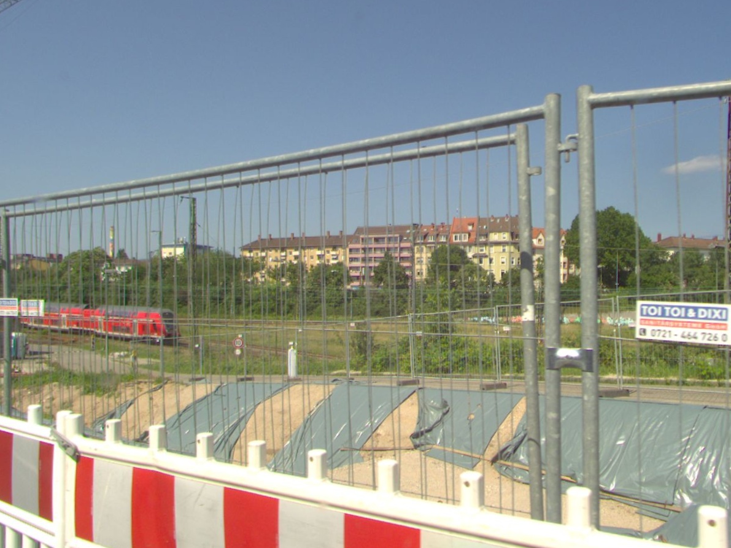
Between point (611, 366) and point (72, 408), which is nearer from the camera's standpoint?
point (611, 366)

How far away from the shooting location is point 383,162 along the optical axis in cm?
212

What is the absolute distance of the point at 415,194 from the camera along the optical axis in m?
2.14

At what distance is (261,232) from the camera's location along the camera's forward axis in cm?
225

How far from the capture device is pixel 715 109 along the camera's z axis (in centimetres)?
121

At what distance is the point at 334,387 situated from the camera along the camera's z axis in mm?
18721

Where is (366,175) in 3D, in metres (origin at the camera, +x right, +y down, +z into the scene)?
(0.01, -0.34, 2.22)

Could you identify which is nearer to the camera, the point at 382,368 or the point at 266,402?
the point at 266,402

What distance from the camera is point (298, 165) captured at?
2.07 meters

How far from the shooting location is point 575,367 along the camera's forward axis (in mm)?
18751

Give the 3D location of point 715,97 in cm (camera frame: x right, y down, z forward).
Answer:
(73, -35, 122)

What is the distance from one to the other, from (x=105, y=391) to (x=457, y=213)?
28238mm

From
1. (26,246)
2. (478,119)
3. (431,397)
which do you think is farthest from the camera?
(431,397)

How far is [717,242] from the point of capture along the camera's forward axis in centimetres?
117

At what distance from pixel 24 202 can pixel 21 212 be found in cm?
42

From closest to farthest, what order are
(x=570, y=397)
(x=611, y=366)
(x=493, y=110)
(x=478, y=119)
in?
(x=493, y=110) < (x=478, y=119) < (x=570, y=397) < (x=611, y=366)

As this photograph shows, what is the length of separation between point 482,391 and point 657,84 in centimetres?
1330

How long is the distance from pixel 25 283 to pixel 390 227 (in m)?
2.45

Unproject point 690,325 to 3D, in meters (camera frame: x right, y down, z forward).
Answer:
(0.78, 0.12, 1.39)

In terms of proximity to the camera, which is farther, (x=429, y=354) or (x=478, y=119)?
(x=429, y=354)

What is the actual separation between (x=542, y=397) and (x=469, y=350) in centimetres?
990

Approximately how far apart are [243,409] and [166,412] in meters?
3.91

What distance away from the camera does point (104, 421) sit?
23.6 m
